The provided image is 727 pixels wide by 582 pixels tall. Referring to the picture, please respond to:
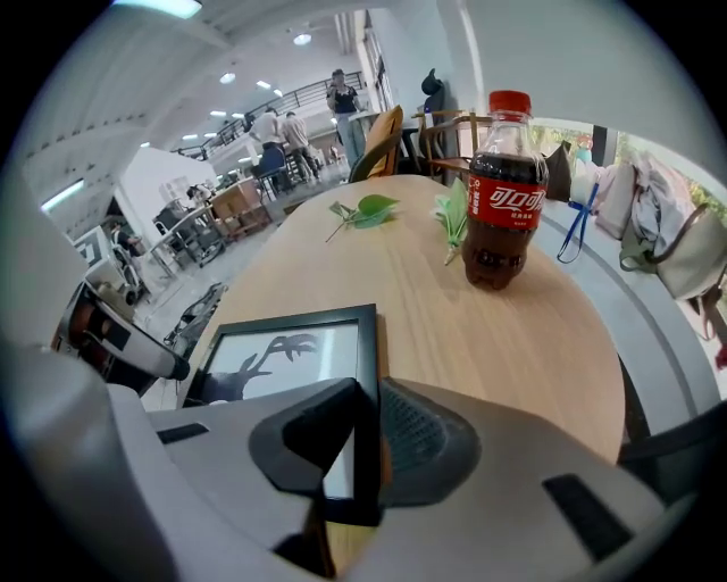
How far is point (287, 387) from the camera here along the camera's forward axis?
12.2cm

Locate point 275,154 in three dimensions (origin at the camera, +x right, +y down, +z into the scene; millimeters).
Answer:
(-1542, -2359, 2206)

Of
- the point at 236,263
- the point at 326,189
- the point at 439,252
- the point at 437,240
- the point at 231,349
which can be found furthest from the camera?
the point at 326,189

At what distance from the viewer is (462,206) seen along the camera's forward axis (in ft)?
0.635

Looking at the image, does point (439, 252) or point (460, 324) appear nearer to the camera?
point (460, 324)

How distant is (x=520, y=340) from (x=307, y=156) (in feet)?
13.650

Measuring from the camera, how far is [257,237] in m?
2.185

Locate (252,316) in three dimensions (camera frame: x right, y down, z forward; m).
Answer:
(-0.149, 0.028, 0.199)

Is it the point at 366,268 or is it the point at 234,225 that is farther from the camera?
the point at 234,225

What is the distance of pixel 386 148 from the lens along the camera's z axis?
2.351 feet

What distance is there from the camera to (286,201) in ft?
7.508

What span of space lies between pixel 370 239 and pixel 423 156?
143.0cm

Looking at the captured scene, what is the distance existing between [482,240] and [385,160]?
96.5 centimetres

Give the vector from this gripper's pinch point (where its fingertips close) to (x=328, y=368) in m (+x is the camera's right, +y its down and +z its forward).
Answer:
(-0.023, 0.005, 0.021)

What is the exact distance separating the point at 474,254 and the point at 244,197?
287.8 centimetres

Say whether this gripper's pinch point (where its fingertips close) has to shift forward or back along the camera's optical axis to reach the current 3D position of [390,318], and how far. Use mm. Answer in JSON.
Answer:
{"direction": "forward", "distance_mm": 50}

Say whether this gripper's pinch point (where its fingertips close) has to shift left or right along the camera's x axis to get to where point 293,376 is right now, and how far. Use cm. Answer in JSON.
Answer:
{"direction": "left", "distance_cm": 5.4}

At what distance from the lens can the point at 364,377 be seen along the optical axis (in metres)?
0.117

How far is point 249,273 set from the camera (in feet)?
0.968

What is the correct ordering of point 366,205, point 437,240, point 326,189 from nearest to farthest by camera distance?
point 437,240, point 366,205, point 326,189

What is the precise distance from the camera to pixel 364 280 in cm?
20.4

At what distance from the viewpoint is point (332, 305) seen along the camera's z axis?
0.604 ft

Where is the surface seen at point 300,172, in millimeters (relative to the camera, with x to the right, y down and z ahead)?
(-1379, -2520, 2974)

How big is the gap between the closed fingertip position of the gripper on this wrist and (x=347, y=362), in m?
0.025

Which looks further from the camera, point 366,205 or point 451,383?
point 366,205

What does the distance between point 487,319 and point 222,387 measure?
261mm

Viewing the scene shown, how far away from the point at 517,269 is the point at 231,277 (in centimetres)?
204.9
